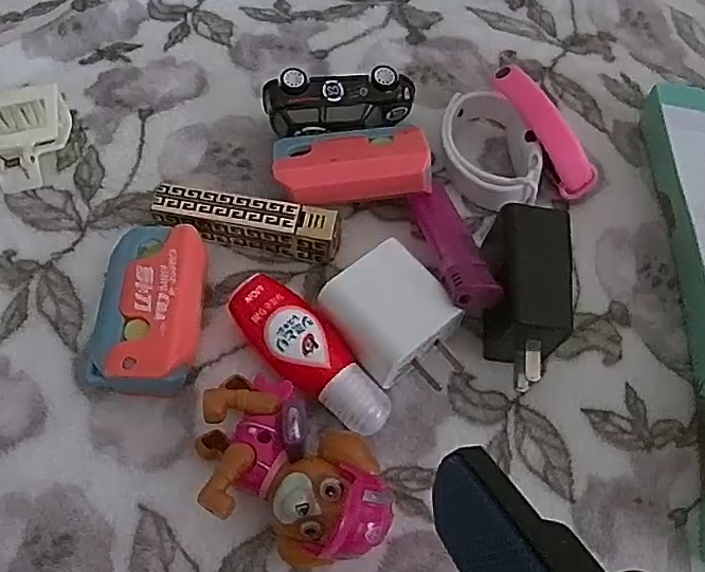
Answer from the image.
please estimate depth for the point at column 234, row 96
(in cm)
33.3cm

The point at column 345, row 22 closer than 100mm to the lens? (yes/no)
no

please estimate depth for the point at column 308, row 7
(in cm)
37.2cm

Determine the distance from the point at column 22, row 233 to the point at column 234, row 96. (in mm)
133mm

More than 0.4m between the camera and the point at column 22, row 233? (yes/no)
no

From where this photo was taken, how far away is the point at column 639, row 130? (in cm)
33.9cm

